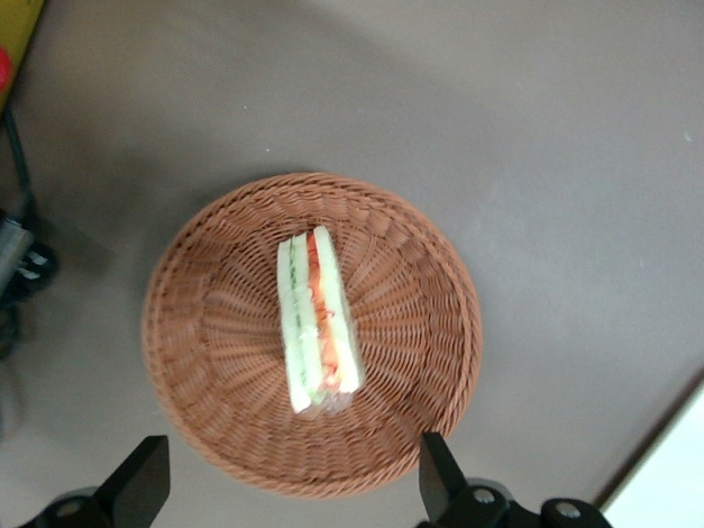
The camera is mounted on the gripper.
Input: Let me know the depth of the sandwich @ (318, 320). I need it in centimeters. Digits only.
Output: 32.6
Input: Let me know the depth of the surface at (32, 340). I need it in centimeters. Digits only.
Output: 43.4
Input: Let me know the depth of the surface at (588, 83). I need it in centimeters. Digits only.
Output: 38.6
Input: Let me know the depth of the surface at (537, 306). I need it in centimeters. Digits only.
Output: 42.1
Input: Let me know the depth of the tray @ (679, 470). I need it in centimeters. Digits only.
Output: 44.1
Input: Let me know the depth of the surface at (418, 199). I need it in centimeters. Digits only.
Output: 40.5
